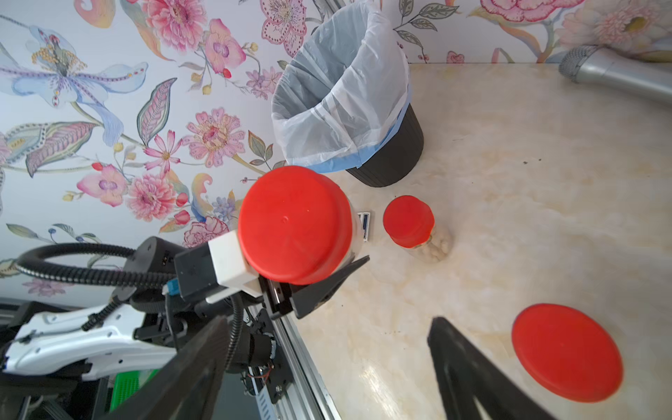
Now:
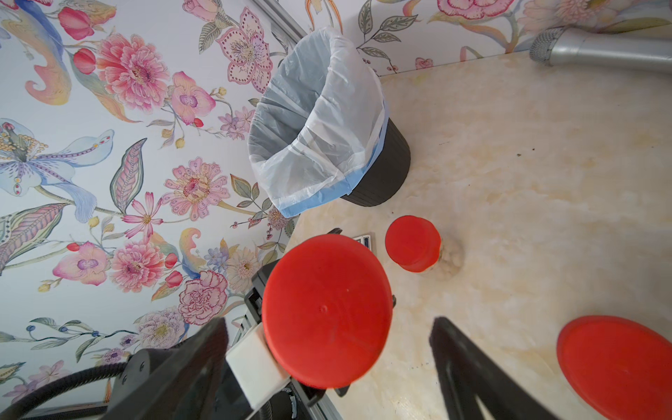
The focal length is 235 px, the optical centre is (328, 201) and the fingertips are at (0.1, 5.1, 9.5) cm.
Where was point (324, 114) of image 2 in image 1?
[350, 85]
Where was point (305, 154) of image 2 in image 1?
[325, 120]
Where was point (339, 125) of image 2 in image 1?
[362, 98]
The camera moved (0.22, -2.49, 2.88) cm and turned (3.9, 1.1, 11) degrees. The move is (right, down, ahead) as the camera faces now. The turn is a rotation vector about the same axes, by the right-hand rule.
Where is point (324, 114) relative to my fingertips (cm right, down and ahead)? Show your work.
In image 1: (350, 85)
Lens distortion: small, but non-square pixels can throw off triangulation
Depth by eye ≈ 30.7 cm
Right of the camera ≈ -0.5 cm
Down from the camera ≈ -10.5 cm
From the fingertips = (right, down, depth) - fingertips = (-0.5, -10.5, 30.7) - (0.1, 5.1, 9.5) = (-0.6, -15.6, 21.2) cm
Between the fingers? no
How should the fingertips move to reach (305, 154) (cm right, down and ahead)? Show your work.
In image 1: (325, 120)
Lens distortion: small, but non-square pixels can throw off triangulation
Depth by eye ≈ 33.8 cm
Right of the camera ≈ -3.3 cm
Down from the camera ≈ -6.3 cm
From the fingertips = (right, down, depth) - fingertips = (-3.3, -6.3, 33.8) - (0.1, 5.1, 9.5) = (-3.4, -11.4, 24.3) cm
Between the fingers? no
